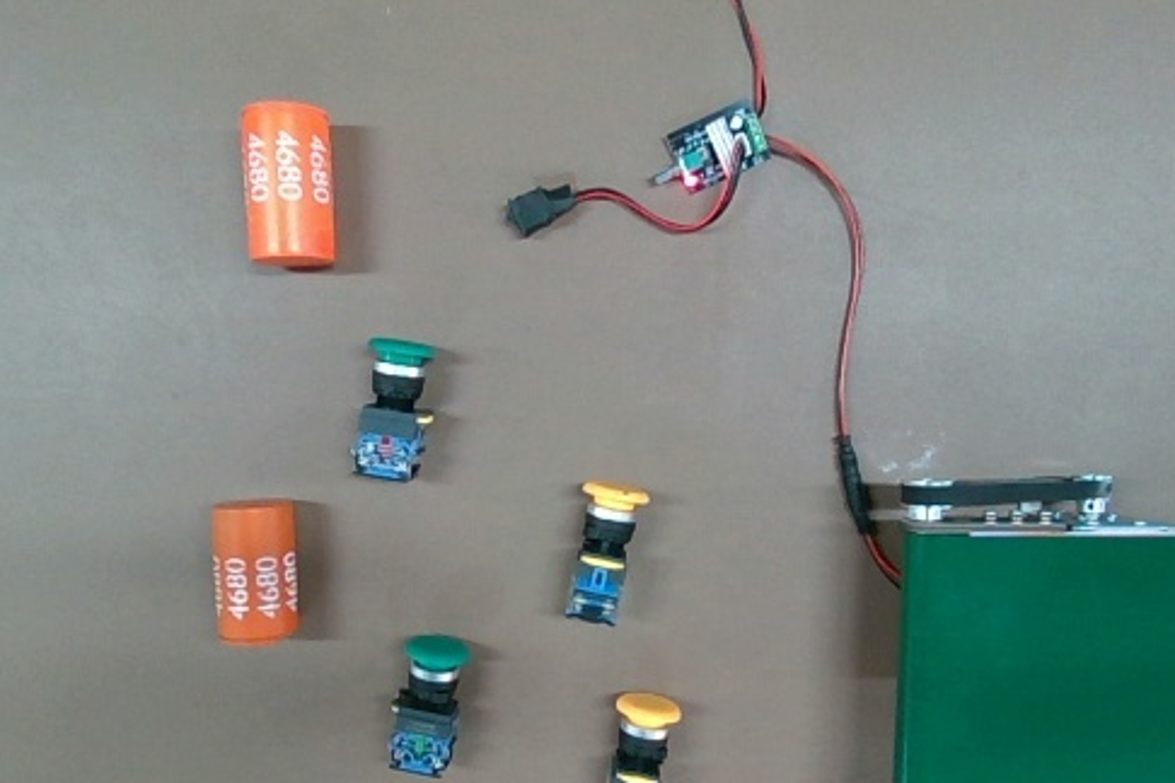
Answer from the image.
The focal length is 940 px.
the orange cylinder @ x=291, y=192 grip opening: 4.6 cm
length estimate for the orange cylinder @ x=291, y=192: 8.5 cm
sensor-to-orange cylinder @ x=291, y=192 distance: 49.8 cm
